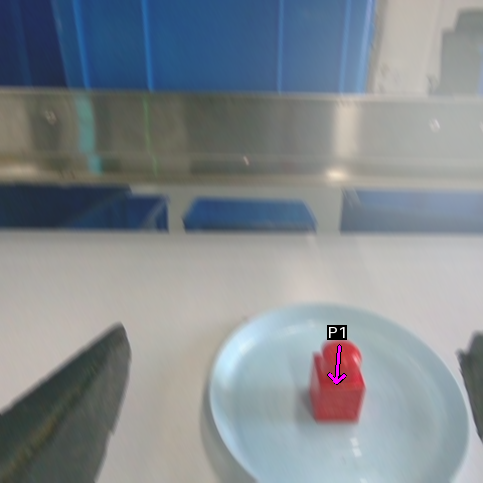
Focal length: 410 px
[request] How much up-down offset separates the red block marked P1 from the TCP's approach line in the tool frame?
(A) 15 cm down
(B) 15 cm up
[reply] A
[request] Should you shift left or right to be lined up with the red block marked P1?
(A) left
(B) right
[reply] B
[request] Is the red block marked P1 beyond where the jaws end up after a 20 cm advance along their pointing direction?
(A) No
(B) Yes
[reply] A
